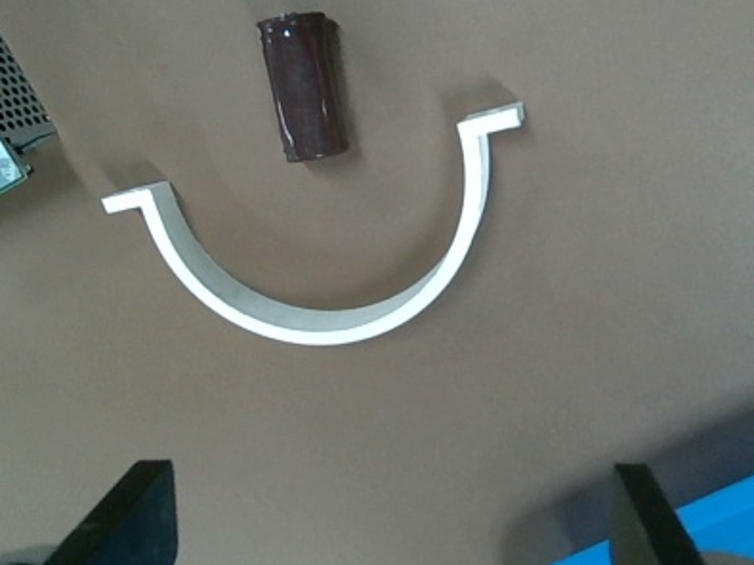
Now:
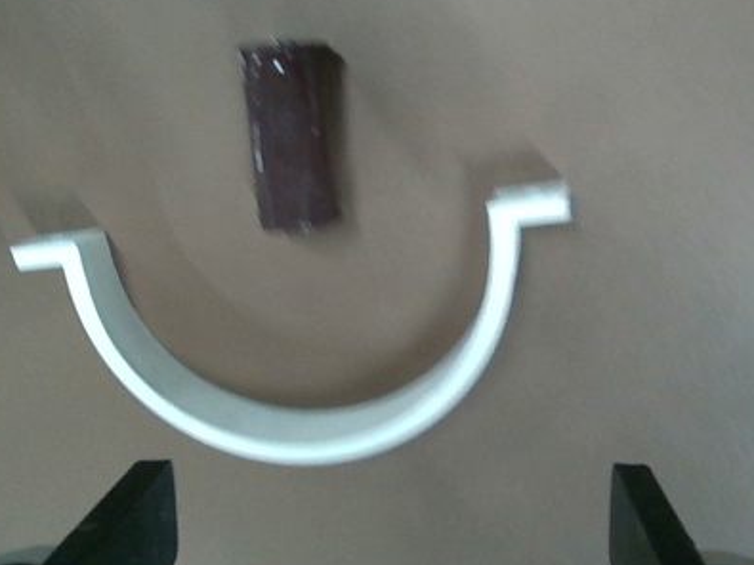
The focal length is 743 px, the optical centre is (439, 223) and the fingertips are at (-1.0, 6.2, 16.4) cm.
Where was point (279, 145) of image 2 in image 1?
[294, 95]
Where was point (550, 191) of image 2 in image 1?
[508, 110]
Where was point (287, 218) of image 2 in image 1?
[306, 153]
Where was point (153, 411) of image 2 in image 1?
[221, 315]
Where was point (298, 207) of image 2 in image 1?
[313, 141]
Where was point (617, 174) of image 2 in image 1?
[562, 91]
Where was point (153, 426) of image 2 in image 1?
[222, 327]
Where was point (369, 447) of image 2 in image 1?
[390, 325]
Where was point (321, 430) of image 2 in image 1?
[351, 320]
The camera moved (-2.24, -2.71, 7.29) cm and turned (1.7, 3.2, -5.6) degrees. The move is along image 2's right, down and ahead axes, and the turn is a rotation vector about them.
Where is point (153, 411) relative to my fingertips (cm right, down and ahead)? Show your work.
Match in image 1: (221, 315)
Lens distortion: small
Corrected for the turn = (221, 315) rotated by (-1.7, -3.2, 5.6) degrees = (165, 315)
Disparity in y = 315 − 411 = -96 px
Pixels from centre = 315 − 223 = 92 px
Depth = (focal length × move down − pixels from centre × move ahead) ÷ disparity = (743 × (-2.71) − 92 × 7.29) ÷ (-96) = (-2013.53 − 670.68) ÷ (-96) = -2684.21 ÷ (-96) = 28.0 cm
Right of the camera = (x − centre x) × depth ÷ focal length = (153 − 439) × 28.0 ÷ 743 = -10.8 cm
Down from the camera = (y − centre y) × depth ÷ focal length = (411 − 223) × 28.0 ÷ 743 = 7.1 cm
From the fingertips = (right, down, depth) − fingertips = (-10.8, 7.1, 28.0) − (-1.0, 6.2, 16.4) = (-9.8, 0.9, 11.6) cm
Would the fingertips close on that exact spot? no
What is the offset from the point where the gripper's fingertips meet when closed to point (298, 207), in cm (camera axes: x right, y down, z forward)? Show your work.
Match in image 1: (313, 141)
Lens distortion: small
Corrected for the turn = (313, 141) rotated by (-1.7, -3.2, 5.6) degrees = (278, 148)
Disparity in y = 148 − 207 = -59 px
Pixels from centre = 148 − 223 = -75 px
Depth = (focal length × move down − pixels from centre × move ahead) ÷ disparity = (743 × (-2.71) − (-75) × 7.29) ÷ (-59) = (-2013.53 − (-546.75)) ÷ (-59) = -1466.78 ÷ (-59) = 24.9 cm
Right of the camera = (x − centre x) × depth ÷ focal length = (298 − 439) × 24.9 ÷ 743 = -4.7 cm
Down from the camera = (y − centre y) × depth ÷ focal length = (207 − 223) × 24.9 ÷ 743 = -0.5 cm
From the fingertips = (right, down, depth) − fingertips = (-4.7, -0.5, 24.9) − (-1.0, 6.2, 16.4) = (-3.7, -6.7, 8.5) cm
Would the fingertips close on that exact spot? no
